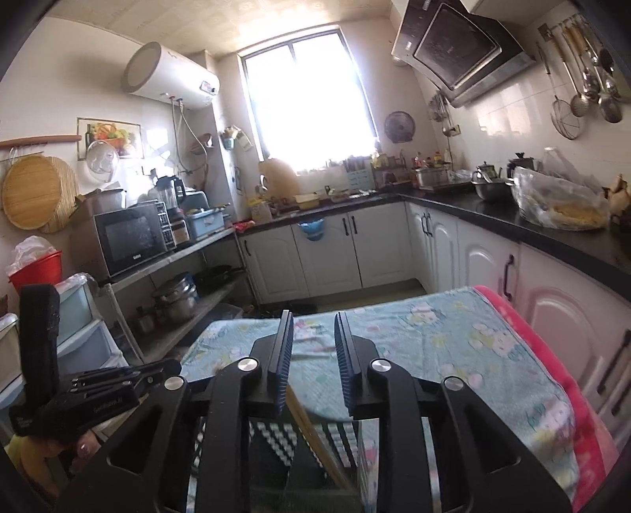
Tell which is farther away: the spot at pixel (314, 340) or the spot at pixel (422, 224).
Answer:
The spot at pixel (422, 224)
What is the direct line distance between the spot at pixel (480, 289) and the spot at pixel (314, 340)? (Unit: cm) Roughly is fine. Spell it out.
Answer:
Forty-four centimetres
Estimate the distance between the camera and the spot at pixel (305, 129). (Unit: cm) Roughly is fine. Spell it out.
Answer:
Two hundred ten centimetres
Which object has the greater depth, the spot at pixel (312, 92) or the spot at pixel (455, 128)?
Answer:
The spot at pixel (312, 92)
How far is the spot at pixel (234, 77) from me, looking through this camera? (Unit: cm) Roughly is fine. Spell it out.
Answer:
One hundred ninety-two centimetres
